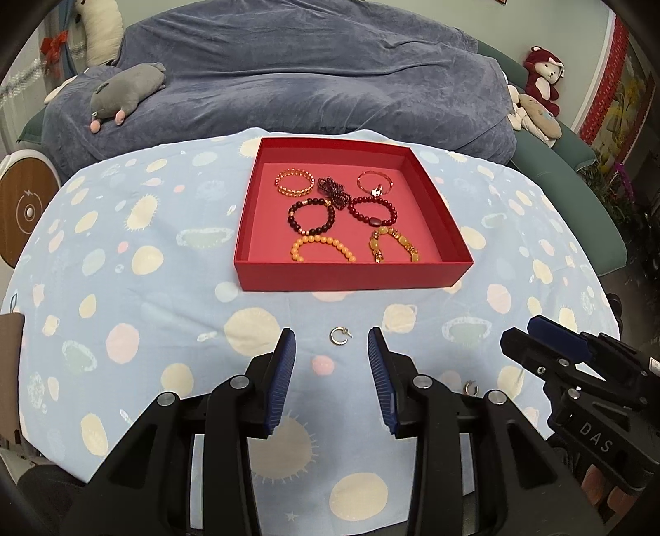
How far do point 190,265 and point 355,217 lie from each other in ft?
0.695

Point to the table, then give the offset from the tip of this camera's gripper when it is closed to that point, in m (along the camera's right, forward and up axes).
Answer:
[123,288], offset (-0.241, 0.092, 0.011)

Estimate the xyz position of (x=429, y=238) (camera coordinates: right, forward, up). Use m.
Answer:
(0.132, 0.321, 0.039)

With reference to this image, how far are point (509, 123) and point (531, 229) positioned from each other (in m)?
1.044

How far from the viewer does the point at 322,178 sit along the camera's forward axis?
35.5cm

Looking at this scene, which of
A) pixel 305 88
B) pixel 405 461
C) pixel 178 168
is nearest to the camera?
pixel 405 461

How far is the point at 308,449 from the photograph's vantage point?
16.9 centimetres

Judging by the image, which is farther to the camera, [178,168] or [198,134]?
[198,134]

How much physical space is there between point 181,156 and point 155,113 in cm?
57.2

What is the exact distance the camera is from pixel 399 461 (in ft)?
0.549

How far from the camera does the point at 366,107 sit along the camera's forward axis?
0.785m

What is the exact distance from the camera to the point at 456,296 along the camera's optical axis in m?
0.274

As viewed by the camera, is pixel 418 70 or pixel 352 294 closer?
pixel 352 294

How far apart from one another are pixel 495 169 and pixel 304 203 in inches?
20.38

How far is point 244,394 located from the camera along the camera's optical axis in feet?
0.237

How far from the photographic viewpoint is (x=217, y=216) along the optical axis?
0.991ft

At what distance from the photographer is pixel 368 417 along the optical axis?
19.1 centimetres

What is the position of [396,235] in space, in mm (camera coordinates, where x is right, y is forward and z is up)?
(83, 311, 41)
